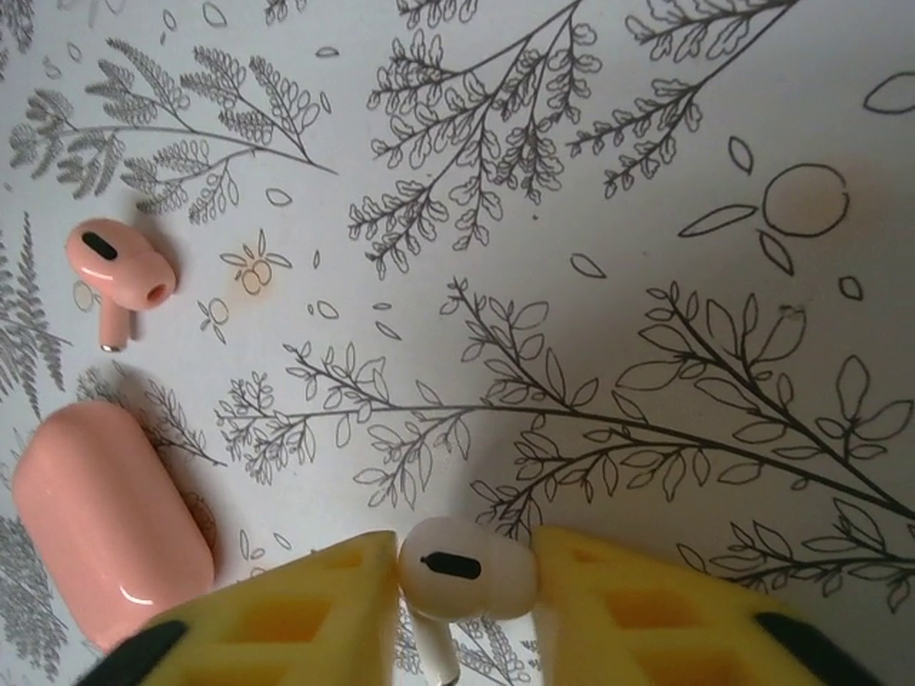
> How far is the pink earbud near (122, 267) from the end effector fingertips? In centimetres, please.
9.2
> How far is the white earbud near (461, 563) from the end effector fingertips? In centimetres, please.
1.3
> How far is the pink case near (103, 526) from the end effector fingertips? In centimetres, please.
8.5
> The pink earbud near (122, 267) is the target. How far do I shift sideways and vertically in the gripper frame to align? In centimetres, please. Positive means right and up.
(-7.2, 3.7)
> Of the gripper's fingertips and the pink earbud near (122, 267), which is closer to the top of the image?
the pink earbud near (122, 267)
